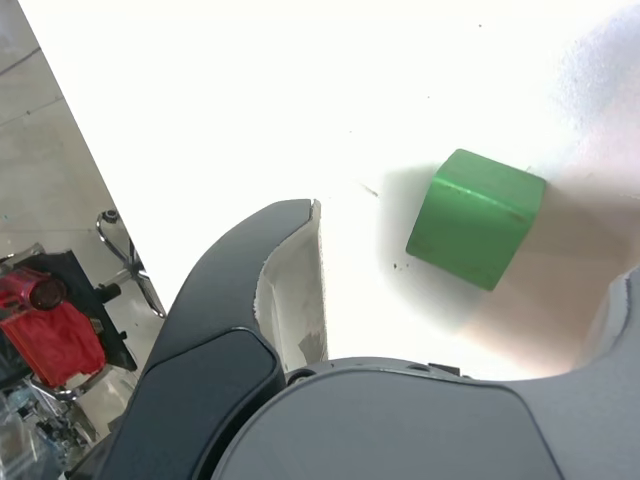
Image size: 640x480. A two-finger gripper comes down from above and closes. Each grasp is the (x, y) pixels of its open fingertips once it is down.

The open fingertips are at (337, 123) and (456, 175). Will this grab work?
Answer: No

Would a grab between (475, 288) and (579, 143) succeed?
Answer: Yes

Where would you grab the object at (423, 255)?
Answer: [[415, 181], [549, 237]]

